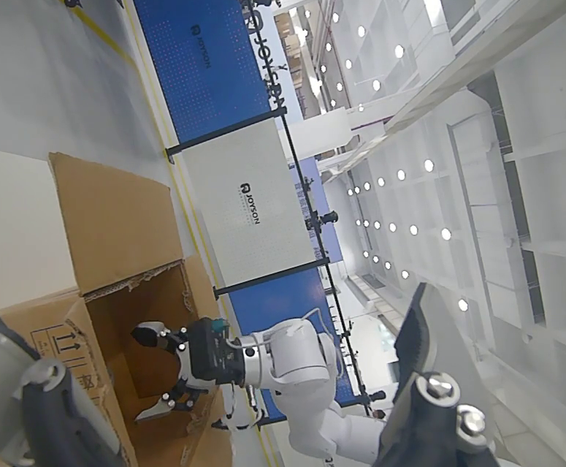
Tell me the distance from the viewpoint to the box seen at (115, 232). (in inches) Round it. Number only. 14
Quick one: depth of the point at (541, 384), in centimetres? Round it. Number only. 514
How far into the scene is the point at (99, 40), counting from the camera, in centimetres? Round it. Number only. 252
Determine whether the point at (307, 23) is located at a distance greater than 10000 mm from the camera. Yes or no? no
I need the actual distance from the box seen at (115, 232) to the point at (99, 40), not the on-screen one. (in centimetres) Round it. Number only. 283
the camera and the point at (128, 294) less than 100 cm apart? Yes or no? yes
